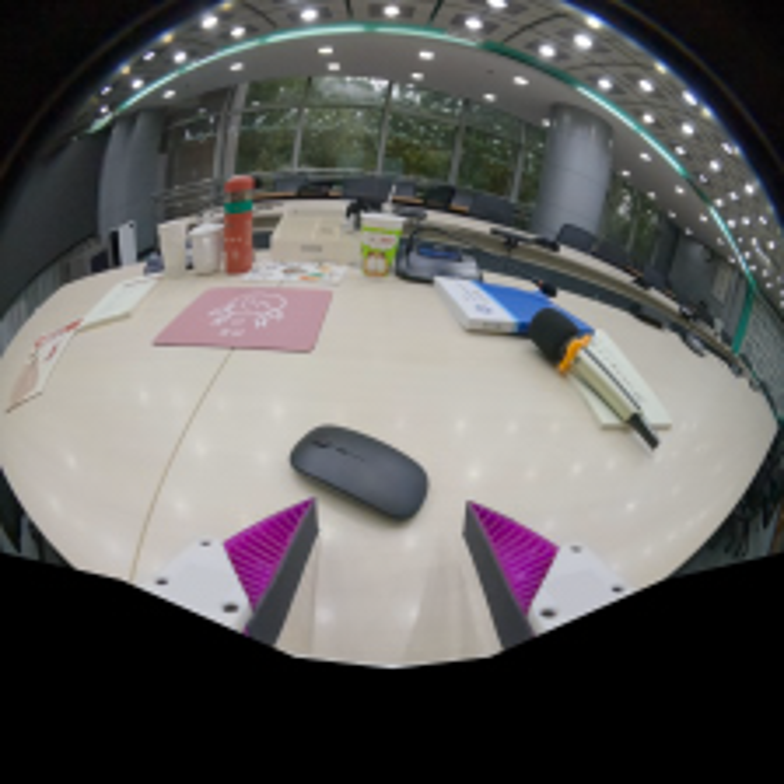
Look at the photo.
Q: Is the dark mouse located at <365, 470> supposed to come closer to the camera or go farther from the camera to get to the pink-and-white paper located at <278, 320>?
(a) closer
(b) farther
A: (b) farther
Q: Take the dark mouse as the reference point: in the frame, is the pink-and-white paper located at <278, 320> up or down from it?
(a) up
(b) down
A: (a) up
